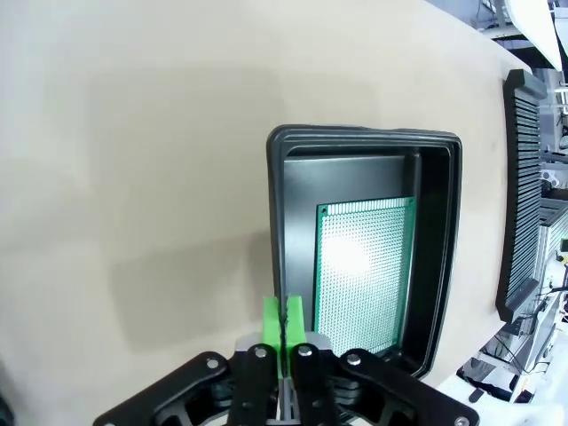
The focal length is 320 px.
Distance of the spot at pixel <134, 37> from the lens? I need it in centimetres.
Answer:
17.7 cm.
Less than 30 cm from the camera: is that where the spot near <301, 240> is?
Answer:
Yes.
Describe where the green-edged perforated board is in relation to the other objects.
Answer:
The green-edged perforated board is lying inside the black tray.
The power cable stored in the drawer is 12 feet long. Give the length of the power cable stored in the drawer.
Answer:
12 feet
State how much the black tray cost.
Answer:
Can't tell from the photo.
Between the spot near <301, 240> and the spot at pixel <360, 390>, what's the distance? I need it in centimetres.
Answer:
8.1 cm.
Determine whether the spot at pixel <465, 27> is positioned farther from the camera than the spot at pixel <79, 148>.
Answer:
Yes.
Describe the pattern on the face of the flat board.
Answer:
A regular grid of small dots or holes.
